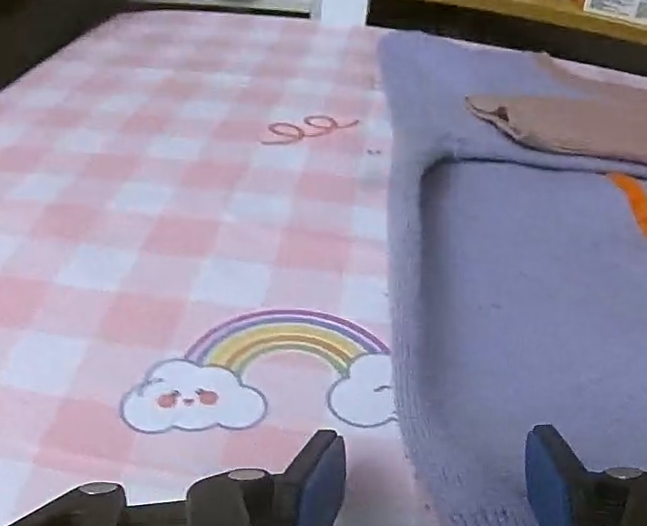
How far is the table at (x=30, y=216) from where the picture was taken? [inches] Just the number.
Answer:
10.9
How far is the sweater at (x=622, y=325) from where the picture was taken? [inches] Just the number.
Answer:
8.6
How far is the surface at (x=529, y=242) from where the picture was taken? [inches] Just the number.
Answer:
10.3
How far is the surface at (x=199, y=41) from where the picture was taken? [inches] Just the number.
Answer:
19.3
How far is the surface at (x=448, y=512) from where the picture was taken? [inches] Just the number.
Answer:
6.4
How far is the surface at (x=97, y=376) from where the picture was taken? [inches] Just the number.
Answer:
8.0
